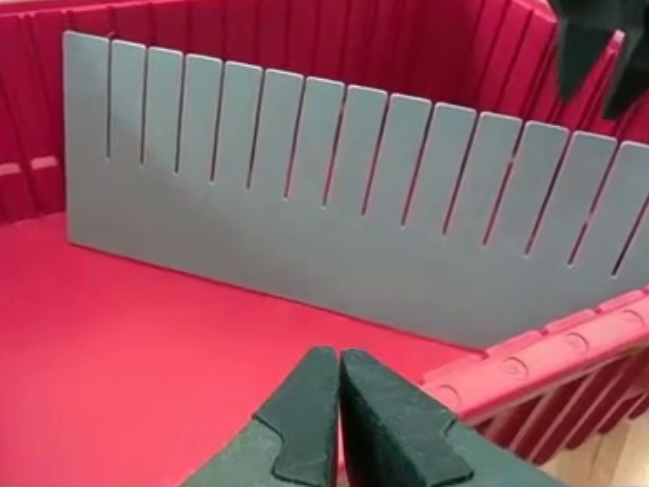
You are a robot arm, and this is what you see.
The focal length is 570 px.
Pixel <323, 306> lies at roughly 0.417 meters from the camera.
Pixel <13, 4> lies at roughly 0.387 meters from the camera.
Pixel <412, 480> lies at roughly 0.062 meters from the camera.
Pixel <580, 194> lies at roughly 0.343 meters from the camera.
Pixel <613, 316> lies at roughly 0.220 meters from the camera.
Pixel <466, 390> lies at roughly 0.188 meters from the camera.
